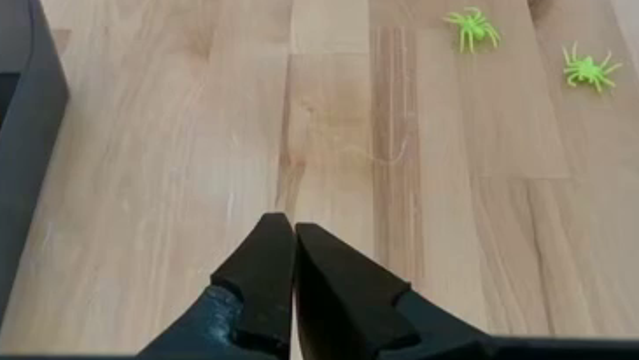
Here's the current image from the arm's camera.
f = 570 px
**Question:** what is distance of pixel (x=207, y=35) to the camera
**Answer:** 34.1 cm

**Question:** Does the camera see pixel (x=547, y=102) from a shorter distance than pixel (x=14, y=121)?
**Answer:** no

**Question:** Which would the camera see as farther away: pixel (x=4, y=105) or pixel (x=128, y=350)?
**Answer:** pixel (x=4, y=105)

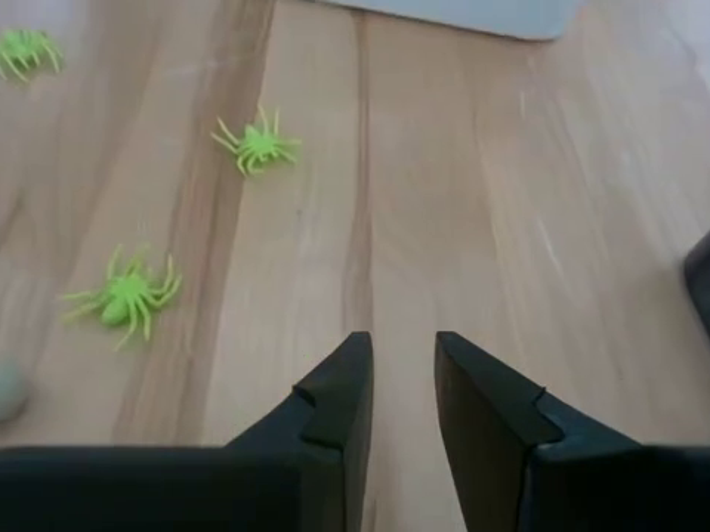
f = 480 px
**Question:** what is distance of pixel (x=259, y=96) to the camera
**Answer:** 20.4 cm

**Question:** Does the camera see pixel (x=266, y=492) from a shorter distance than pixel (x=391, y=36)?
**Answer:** yes

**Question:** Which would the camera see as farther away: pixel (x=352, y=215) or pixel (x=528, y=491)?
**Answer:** pixel (x=352, y=215)

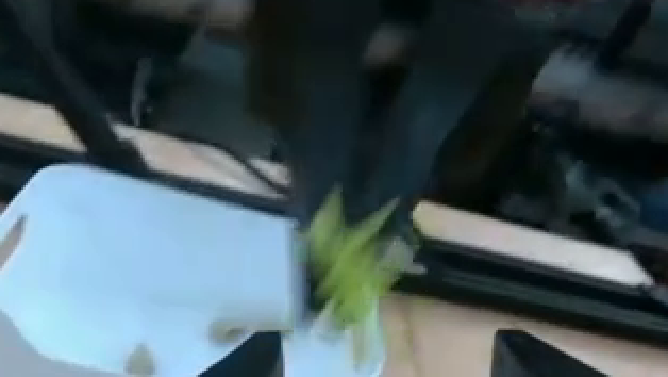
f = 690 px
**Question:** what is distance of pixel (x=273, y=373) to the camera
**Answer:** 8.9 cm

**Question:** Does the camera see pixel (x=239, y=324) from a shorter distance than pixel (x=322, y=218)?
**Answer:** no

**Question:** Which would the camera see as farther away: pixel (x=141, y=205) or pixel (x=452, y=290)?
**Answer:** pixel (x=452, y=290)

